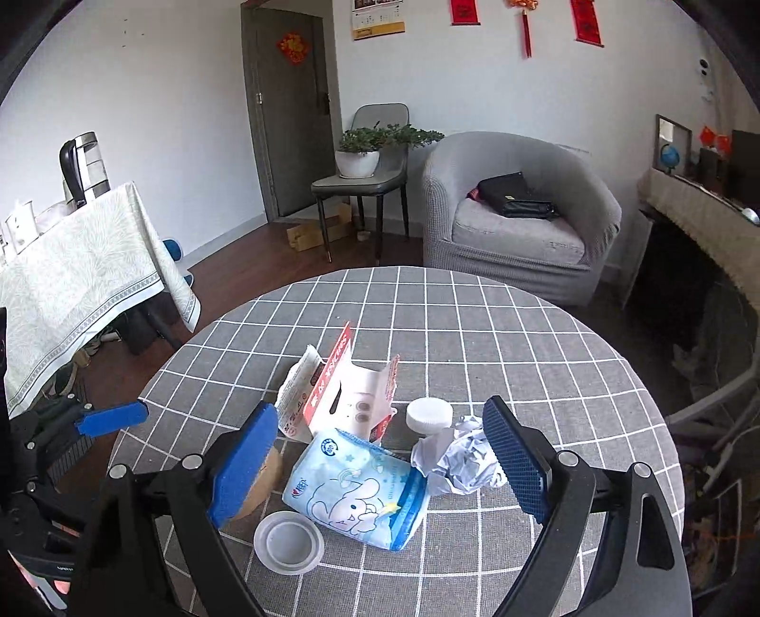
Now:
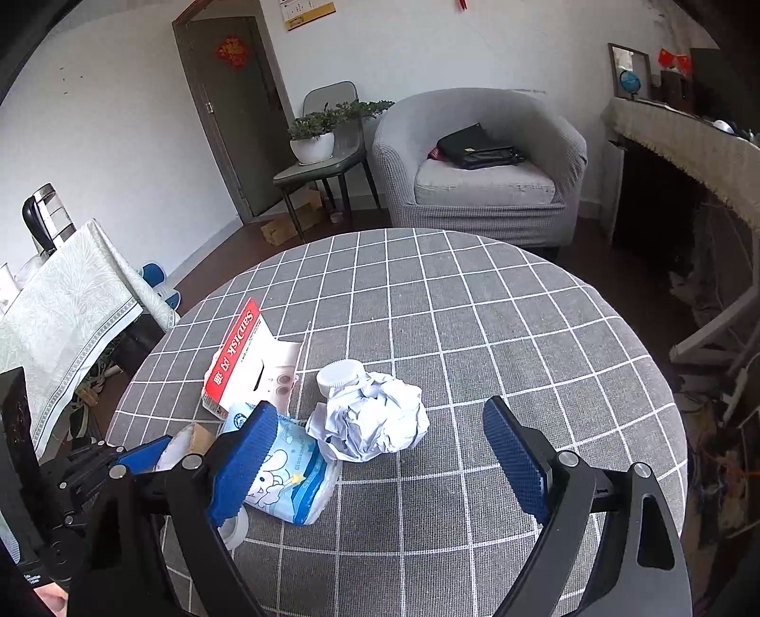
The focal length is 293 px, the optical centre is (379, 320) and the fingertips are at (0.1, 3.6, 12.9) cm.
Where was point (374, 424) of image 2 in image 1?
[490, 463]
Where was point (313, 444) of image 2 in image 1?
[407, 475]
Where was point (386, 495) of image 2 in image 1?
[470, 523]
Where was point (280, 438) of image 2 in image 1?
[369, 467]
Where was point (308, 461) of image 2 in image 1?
[402, 491]
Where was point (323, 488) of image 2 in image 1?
[419, 517]
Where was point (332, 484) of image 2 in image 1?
[423, 514]
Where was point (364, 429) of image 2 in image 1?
[481, 467]
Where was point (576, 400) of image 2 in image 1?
[612, 454]
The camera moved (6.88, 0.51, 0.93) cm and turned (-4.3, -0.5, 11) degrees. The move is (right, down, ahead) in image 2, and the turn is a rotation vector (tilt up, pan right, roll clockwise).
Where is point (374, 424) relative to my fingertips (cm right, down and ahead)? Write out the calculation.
Same point in image 1: (490, 463)
Lens distortion: too large to triangulate
Estimated depth ≈ 11.8 cm
Right of the camera ≈ -0.2 cm
Down from the camera ≈ 4.4 cm
From the fingertips = (right, down, depth) - fingertips = (-0.2, 4.4, 11.8) - (0.1, 3.6, 12.9) = (-0.3, 0.8, -1.1) cm
Is that point where the fingertips would close? yes
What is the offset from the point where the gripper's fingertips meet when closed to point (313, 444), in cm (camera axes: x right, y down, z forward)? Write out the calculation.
Same point in image 1: (407, 475)
Lens distortion: too large to triangulate
Estimated depth ≈ 14.8 cm
Right of the camera ≈ -3.6 cm
Down from the camera ≈ 6.9 cm
From the fingertips = (right, down, depth) - fingertips = (-3.6, 6.9, 14.8) - (0.1, 3.6, 12.9) = (-3.7, 3.3, 1.9) cm
Is that point where the fingertips would close? no
